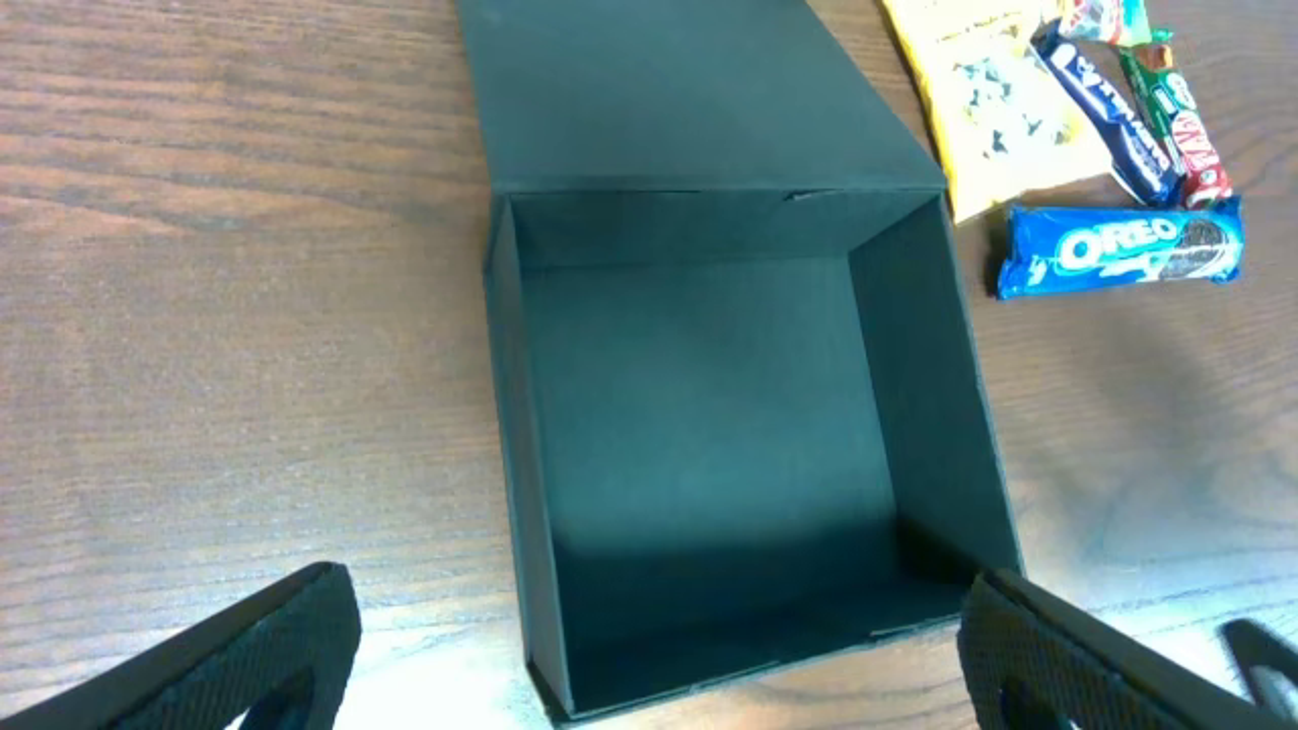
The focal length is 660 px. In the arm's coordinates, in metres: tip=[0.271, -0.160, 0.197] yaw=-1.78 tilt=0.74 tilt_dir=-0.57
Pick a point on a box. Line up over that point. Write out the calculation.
Box: pixel (710, 428)
Going straight down, the gripper lands at: (504, 541)
Gap right in the picture ≈ 0.096 m
Gap up in the picture ≈ 0.054 m
Picture right, in the arm's axes = (cos(yaw), sin(yaw)) = (cos(-1.78), sin(-1.78)) = (-0.208, -0.978)
Picture up, in the arm's axes = (-sin(yaw), cos(yaw)) = (0.978, -0.208)
Move = gap right × picture right + gap up × picture up = 0.096 × (-0.208, -0.978) + 0.054 × (0.978, -0.208) = (0.033, -0.105) m
New position = tip + move = (0.271, -0.160) + (0.033, -0.105) = (0.304, -0.265) m
Length of the move = √(0.033² + (-0.105)²) = 0.110 m
Lined up before moving (within 0.02 m)? 0.110 ≥ 0.02, so no
